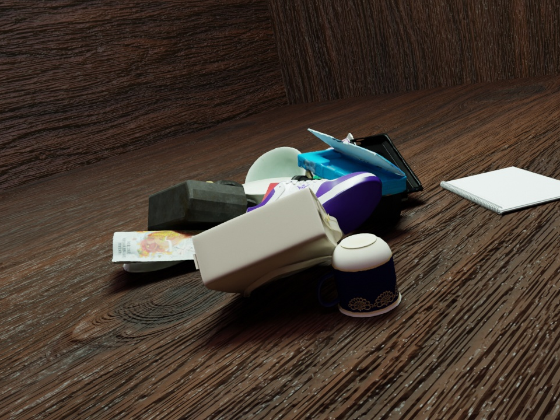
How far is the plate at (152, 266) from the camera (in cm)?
108.0
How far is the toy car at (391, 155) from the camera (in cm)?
114.0
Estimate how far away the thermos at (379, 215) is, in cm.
103.9
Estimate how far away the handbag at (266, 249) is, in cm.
78.1
